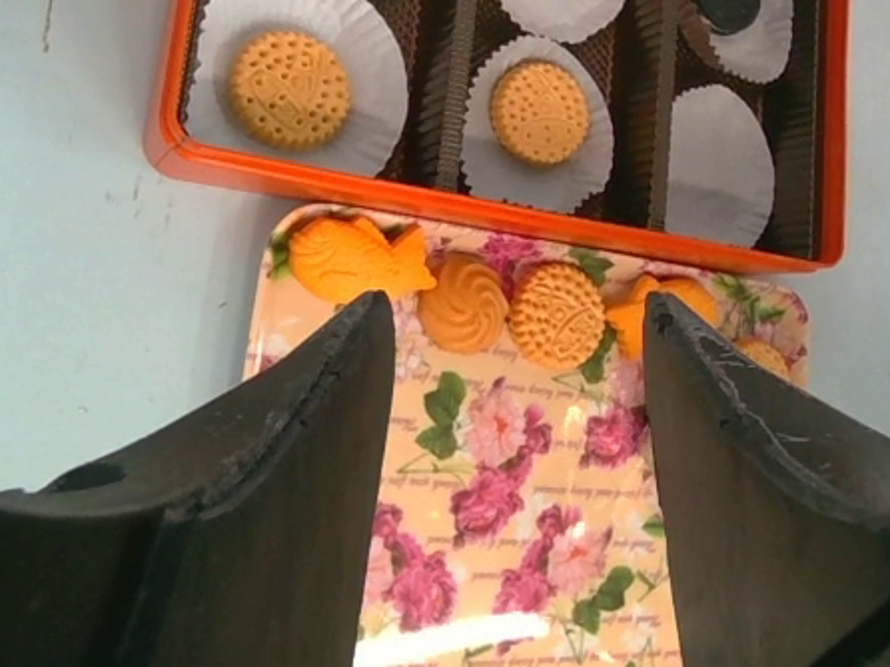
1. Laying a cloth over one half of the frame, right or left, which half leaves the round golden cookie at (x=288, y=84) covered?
left
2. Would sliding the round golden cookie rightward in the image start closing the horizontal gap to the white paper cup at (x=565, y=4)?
yes
